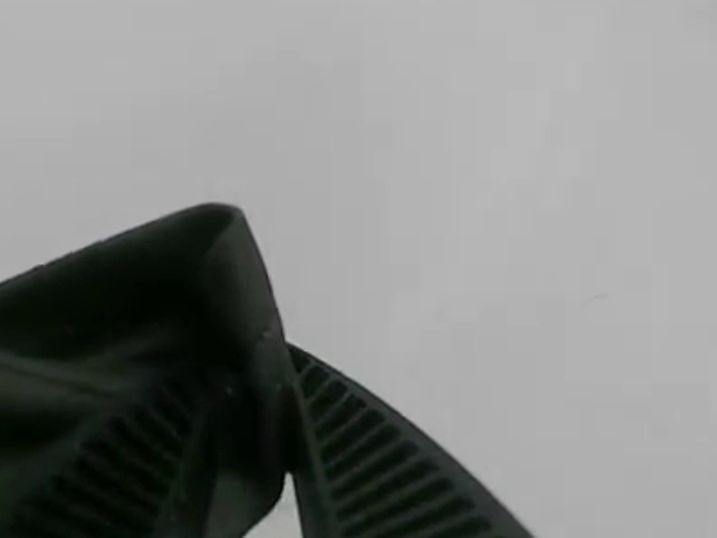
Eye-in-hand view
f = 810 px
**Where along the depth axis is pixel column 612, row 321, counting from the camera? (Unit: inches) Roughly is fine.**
23in, roughly.

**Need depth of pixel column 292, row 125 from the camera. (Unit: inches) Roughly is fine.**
It's 21in away.

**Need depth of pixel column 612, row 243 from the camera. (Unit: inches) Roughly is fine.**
It's roughly 23in from the lens.

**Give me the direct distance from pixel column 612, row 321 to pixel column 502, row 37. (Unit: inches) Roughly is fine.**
The distance is about 8in.

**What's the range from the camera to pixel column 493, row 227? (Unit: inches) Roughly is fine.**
Approximately 22in.

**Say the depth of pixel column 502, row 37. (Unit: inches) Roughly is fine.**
About 22in.

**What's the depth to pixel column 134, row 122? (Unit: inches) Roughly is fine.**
Somewhere near 20in.

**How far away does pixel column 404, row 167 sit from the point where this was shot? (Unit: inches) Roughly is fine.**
22in or so.

